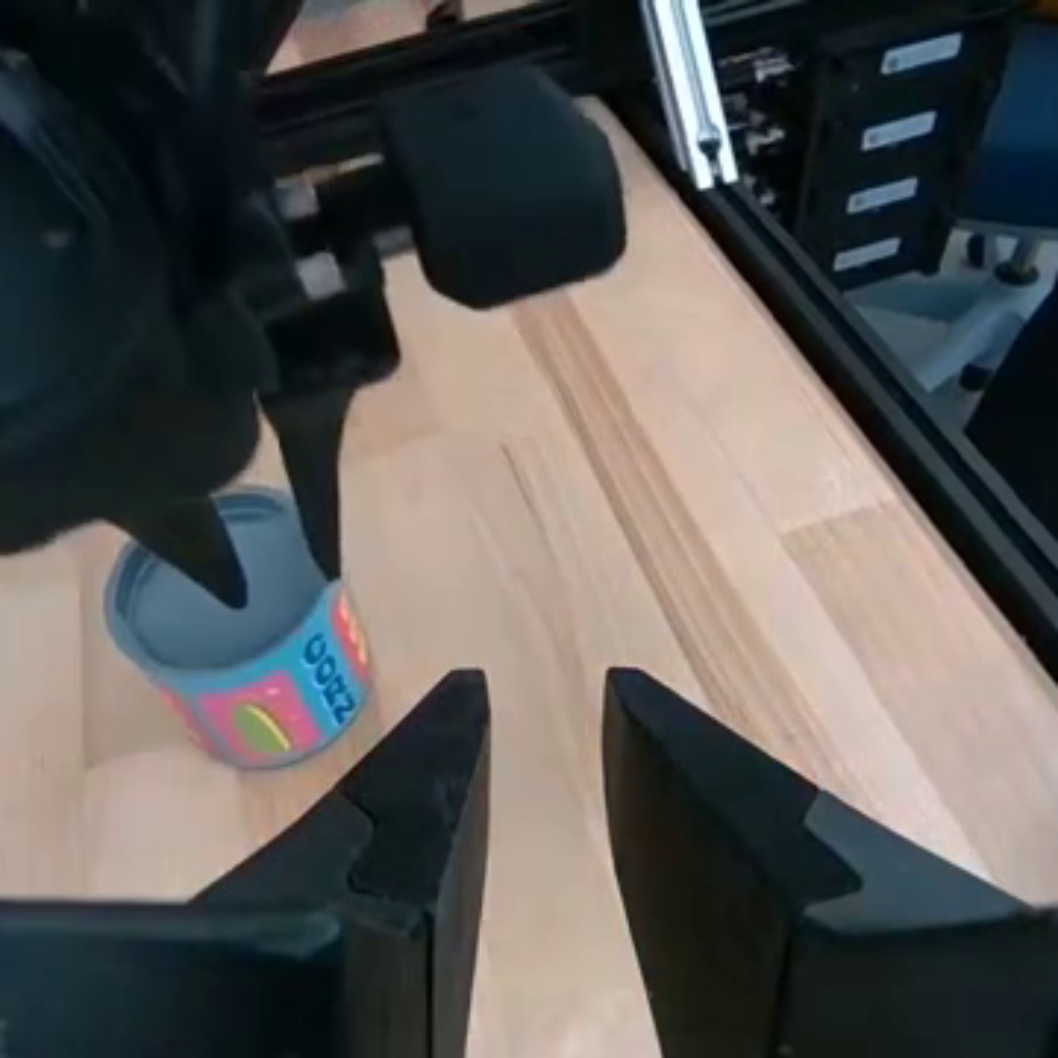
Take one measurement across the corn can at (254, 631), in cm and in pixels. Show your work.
True span ≈ 5.5 cm
Edge pixels: (157, 687), (338, 583)
Apparent span = √((338 − 157)² + (687 − 583)²) = 209 px
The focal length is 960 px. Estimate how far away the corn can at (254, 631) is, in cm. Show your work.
Depth = focal length × true span ÷ apparent span = 960 × 5.5 ÷ 209 = 25.3 cm
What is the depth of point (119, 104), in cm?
15.8
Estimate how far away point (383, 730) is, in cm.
29.1
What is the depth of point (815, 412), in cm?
34.6
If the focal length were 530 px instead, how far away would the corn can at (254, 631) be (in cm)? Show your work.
Depth = focal length × true span ÷ apparent span = 530 × 5.5 ÷ 209 = 13.9 cm
